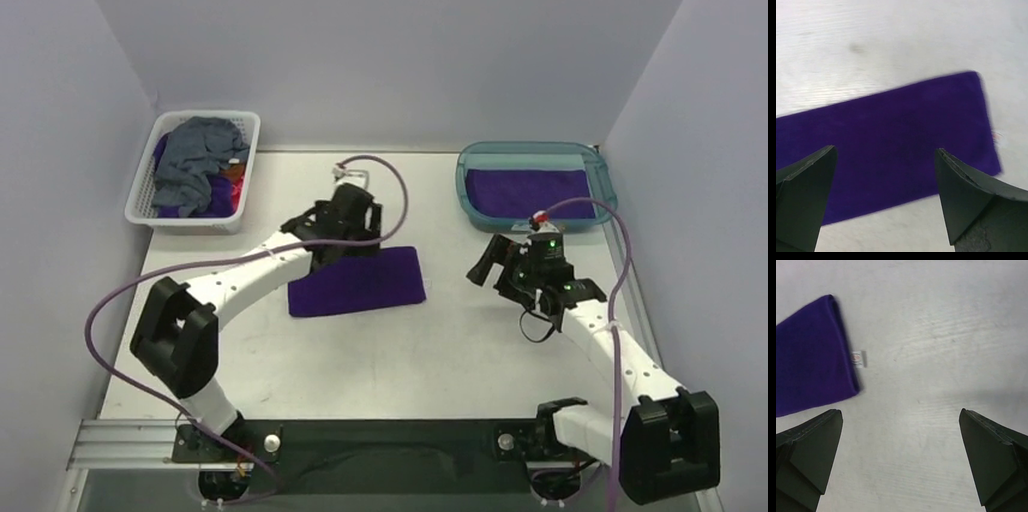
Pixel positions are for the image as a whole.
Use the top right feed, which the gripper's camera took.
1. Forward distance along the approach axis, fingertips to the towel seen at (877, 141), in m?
roughly 0.073m
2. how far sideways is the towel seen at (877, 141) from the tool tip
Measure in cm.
1.4cm left
